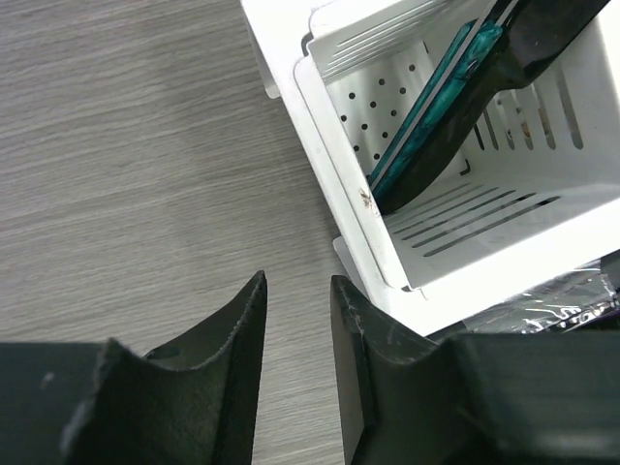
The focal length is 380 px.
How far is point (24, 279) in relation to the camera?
0.231m

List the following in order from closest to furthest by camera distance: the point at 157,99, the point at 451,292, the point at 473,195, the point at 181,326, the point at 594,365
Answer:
the point at 594,365 → the point at 451,292 → the point at 473,195 → the point at 157,99 → the point at 181,326

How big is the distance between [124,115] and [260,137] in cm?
7.8

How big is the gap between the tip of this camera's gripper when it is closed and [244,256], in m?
0.096

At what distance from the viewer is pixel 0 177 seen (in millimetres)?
219

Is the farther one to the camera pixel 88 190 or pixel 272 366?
pixel 272 366

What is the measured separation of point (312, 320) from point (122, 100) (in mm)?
174

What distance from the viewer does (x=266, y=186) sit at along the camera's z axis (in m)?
0.230

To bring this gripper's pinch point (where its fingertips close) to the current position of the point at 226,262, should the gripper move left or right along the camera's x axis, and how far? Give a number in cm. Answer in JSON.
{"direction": "left", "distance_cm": 4.9}

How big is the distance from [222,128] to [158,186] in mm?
52

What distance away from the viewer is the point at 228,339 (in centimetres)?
8.4

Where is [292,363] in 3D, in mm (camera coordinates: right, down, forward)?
(-12, 86, 253)

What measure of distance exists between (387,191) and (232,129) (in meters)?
0.096

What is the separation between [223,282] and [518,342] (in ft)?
0.718

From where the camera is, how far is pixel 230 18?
21.1 cm

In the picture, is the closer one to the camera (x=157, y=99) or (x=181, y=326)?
(x=157, y=99)

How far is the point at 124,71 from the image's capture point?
21.3 cm

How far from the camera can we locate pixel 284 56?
0.384 feet

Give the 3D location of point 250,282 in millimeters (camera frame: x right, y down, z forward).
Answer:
(-22, 17, 138)

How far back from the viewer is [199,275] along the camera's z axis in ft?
0.779

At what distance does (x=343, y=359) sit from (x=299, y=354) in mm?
150

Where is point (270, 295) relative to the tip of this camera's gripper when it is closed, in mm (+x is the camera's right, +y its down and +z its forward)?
(-22, 21, 94)

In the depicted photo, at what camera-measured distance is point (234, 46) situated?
0.214m

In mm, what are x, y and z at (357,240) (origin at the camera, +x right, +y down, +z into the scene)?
(16, 2, 128)

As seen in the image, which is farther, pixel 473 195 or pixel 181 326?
pixel 181 326

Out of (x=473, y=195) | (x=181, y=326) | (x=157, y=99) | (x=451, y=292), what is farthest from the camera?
(x=181, y=326)

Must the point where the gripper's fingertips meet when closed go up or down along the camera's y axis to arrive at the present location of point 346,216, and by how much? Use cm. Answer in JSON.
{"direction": "up", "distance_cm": 2.4}
